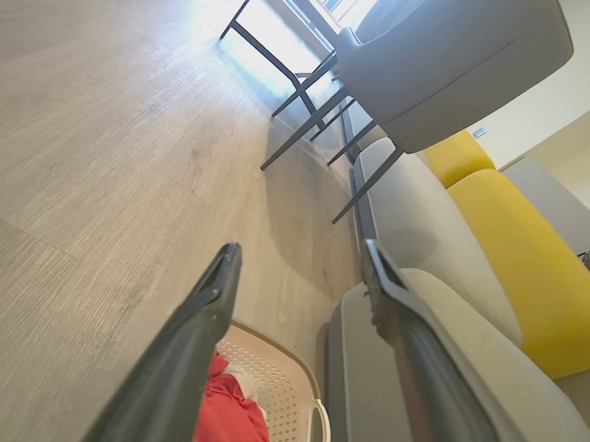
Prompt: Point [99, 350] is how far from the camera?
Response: About 47.7 cm from the camera.

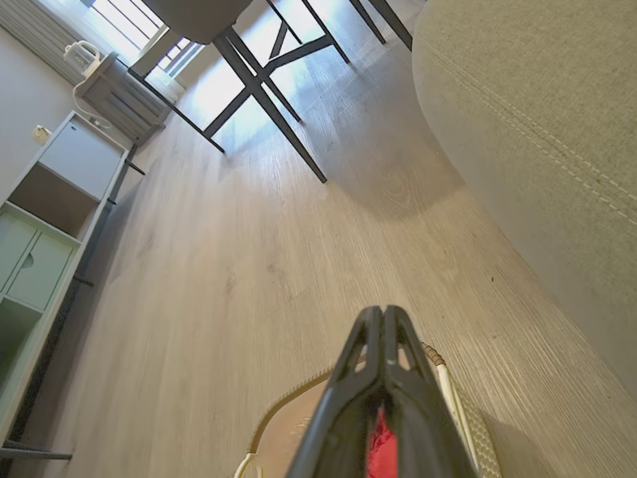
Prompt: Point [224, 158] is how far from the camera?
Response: About 181.6 cm from the camera.

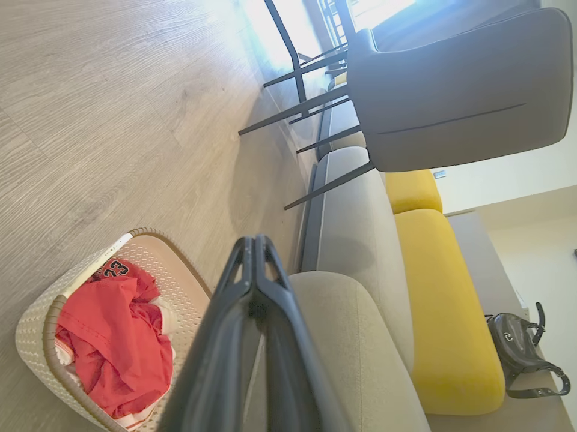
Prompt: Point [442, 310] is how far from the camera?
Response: About 151.8 cm from the camera.

